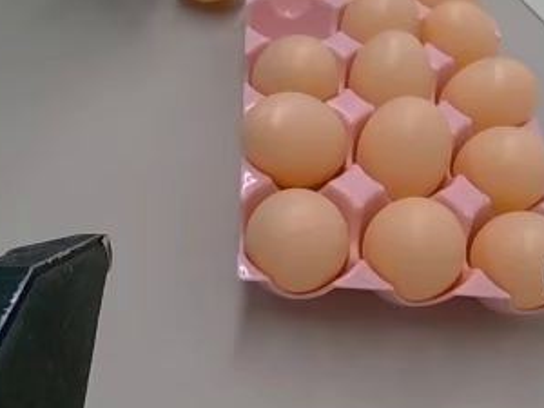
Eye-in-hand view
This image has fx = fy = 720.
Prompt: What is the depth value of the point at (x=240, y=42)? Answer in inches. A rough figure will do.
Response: 16 inches

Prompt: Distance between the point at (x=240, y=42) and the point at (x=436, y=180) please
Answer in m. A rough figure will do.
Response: 0.16 meters

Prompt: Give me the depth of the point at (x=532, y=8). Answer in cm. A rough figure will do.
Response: 48 centimeters

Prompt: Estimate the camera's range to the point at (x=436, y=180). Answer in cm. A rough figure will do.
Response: 30 centimeters

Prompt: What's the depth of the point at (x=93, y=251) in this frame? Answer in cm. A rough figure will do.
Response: 10 centimeters

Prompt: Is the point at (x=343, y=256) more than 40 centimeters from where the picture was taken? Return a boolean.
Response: false

